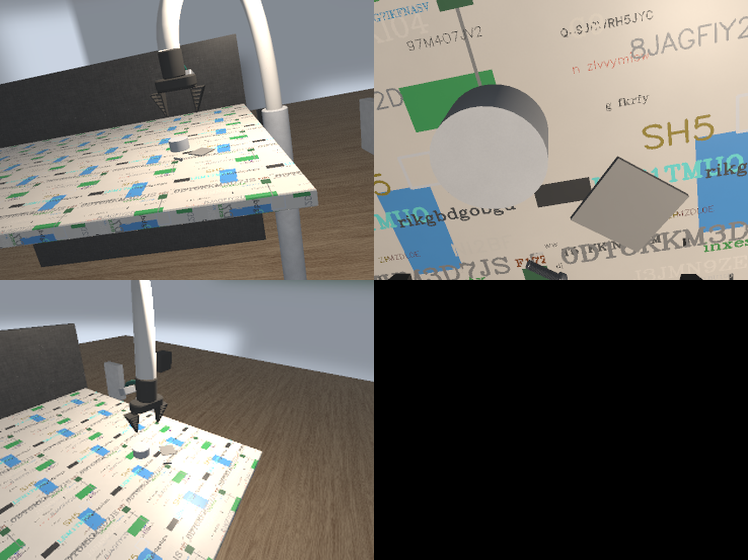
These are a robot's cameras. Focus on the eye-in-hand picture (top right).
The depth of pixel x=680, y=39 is 18.0 centimetres.
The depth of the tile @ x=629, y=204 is 22.1 centimetres.
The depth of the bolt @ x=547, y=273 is 24.1 centimetres.
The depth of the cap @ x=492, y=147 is 17.0 centimetres.
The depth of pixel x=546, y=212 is 22.7 centimetres.
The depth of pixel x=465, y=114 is 16.2 centimetres.
